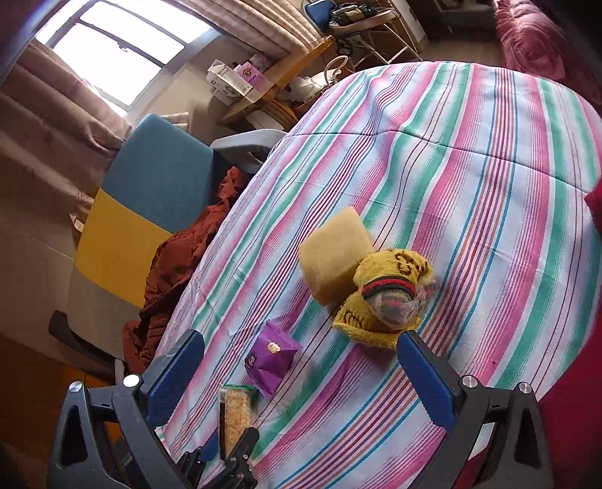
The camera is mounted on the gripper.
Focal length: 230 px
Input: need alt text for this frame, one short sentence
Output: An open gripper over a striped cloth with a few small items on it, beside a chair and a window.
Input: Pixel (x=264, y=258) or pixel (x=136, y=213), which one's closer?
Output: pixel (x=264, y=258)
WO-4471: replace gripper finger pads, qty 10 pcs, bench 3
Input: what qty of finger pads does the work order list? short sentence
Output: The work order lists 10 pcs of gripper finger pads.
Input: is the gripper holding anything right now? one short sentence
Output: No, the jaws are open and nothing is held between them.
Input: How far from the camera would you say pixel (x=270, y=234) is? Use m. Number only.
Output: 0.312
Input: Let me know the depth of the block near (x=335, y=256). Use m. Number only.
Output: 0.188
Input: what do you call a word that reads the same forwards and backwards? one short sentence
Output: It's called a palindrome.
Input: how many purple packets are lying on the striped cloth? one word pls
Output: One
